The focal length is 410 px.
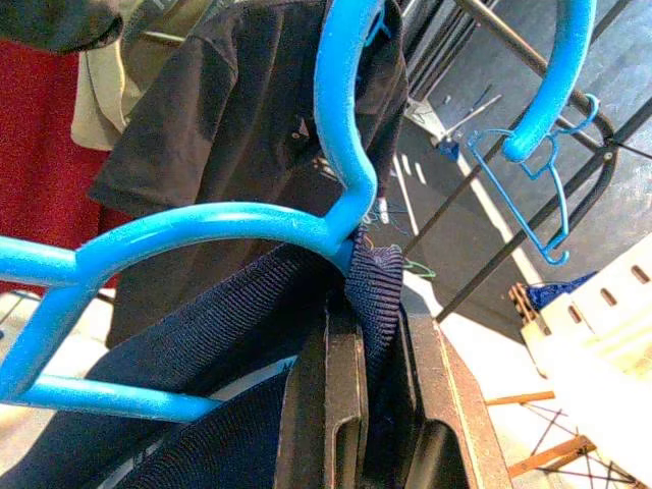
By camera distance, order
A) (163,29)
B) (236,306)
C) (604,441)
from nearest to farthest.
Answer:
(236,306) → (163,29) → (604,441)

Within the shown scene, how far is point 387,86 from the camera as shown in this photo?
0.56 meters

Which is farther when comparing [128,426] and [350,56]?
[128,426]

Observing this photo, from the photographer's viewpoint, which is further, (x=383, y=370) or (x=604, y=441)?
(x=604, y=441)

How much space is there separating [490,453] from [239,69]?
1.450 ft

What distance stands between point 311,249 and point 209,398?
0.05m

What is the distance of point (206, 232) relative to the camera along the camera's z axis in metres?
0.08

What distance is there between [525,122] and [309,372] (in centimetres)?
6.9

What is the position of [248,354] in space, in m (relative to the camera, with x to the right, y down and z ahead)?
(-0.020, 0.030, 0.104)

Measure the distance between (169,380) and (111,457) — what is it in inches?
1.30

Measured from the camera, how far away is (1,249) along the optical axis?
6.9cm

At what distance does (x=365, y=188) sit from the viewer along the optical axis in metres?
0.08

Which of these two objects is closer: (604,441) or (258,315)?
(258,315)

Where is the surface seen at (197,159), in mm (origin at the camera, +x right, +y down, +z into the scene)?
(-138, -83, 442)

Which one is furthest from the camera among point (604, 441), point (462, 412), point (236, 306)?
point (604, 441)

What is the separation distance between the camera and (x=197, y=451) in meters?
0.10

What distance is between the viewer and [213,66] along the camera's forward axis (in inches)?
16.20

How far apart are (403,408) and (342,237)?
35 millimetres

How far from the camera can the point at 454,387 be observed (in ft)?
0.23

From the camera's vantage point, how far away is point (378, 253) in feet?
0.29

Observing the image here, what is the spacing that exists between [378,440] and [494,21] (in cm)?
67.6

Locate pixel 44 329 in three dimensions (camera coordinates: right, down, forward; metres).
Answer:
(-0.055, 0.018, 0.080)

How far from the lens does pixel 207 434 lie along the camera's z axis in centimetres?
10.2
